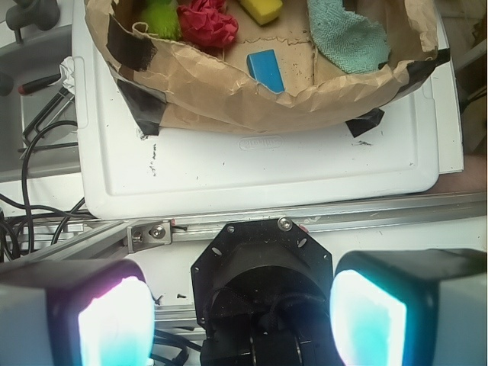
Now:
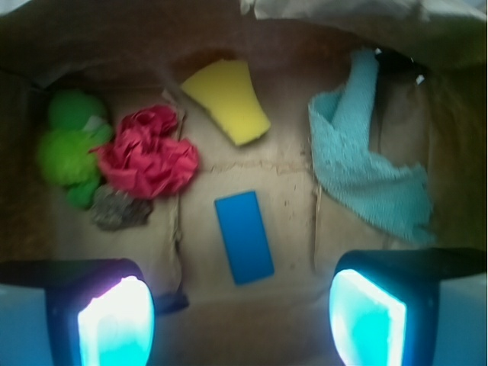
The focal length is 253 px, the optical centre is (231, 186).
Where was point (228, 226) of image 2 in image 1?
[256, 70]
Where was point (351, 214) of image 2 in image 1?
[338, 69]
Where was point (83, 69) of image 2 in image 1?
out of view
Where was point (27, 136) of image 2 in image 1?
[128, 14]
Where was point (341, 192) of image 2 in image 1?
[330, 49]
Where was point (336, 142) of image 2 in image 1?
[323, 5]
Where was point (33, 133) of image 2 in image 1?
[131, 13]
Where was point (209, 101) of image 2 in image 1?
out of view
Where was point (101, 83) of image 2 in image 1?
out of view
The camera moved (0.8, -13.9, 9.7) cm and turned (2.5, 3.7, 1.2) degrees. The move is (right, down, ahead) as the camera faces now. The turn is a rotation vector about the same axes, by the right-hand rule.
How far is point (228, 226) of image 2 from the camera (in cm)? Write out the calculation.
Same point in image 1: (256, 70)
Lens distortion: small
Without the rotation = (256, 70) rotated by (-2.5, -3.7, -1.2) degrees = (237, 83)
Shift in y = 83 - 226 = -143 px
Pixels from centre = 83 - 186 = -103 px
Depth = (focal length · move down - pixels from centre · move ahead) / shift = (253 · (-13.9) - (-103) · 9.7) / (-143) = (-3516.7 - (-999.1)) / (-143) = -2517.6 / (-143) = 17.6 cm
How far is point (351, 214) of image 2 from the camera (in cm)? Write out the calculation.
Same point in image 1: (338, 69)
Lens distortion: small
Without the rotation = (338, 69) rotated by (-2.5, -3.7, -1.2) degrees = (315, 83)
Shift in y = 83 - 214 = -131 px
Pixels from centre = 83 - 186 = -103 px
Depth = (focal length · move down - pixels from centre · move ahead) / shift = (253 · (-13.9) - (-103) · 9.7) / (-131) = (-3516.7 - (-999.1)) / (-131) = -2517.6 / (-131) = 19.2 cm
